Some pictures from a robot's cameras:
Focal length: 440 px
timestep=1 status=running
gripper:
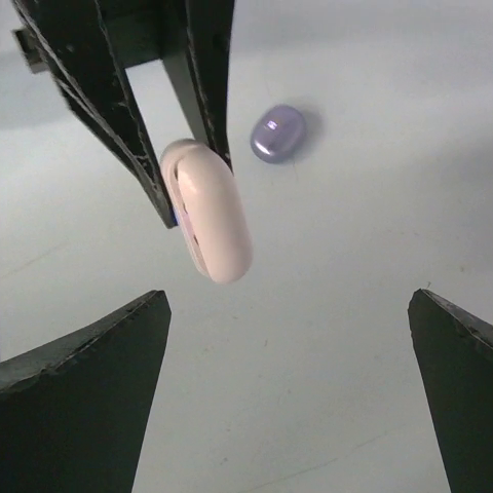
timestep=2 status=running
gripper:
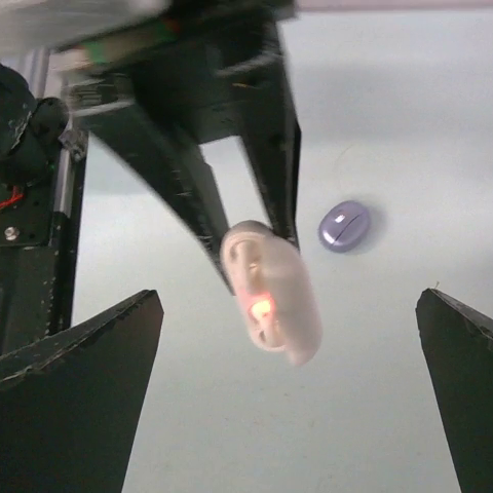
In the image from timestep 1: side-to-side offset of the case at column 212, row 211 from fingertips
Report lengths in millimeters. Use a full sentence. The side offset from the fingertips to the case at column 212, row 211 works out to 31 millimetres left.
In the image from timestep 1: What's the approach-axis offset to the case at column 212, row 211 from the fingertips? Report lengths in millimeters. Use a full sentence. Depth-wise, along the approach, the case at column 212, row 211 lies in front of the fingers by 44 millimetres.
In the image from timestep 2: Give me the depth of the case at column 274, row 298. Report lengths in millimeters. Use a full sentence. The distance from the camera to the case at column 274, row 298 is 181 millimetres.
